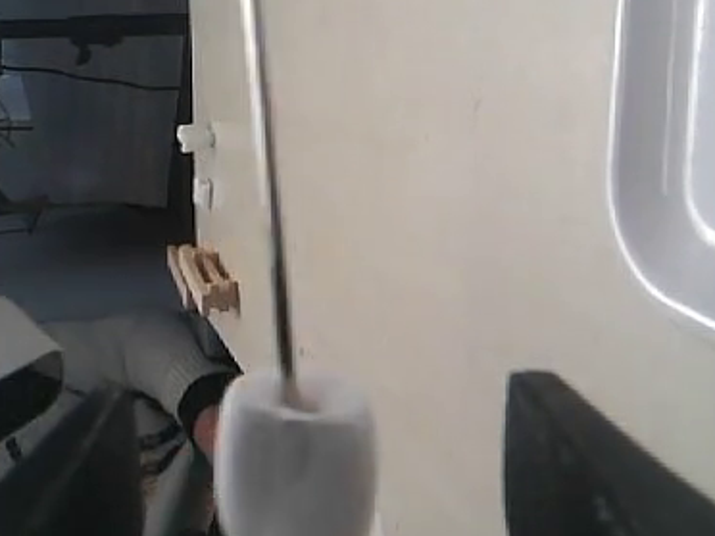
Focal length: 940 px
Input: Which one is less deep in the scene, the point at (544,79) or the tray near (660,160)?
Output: tray near (660,160)
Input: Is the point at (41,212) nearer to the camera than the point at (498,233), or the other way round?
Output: point at (498,233)
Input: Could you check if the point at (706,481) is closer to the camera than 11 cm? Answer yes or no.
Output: no
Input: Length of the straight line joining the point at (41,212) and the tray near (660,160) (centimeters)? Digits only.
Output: 202.1
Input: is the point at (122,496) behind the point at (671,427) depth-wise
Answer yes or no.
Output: no
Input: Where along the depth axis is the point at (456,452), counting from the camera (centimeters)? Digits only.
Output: 36.0
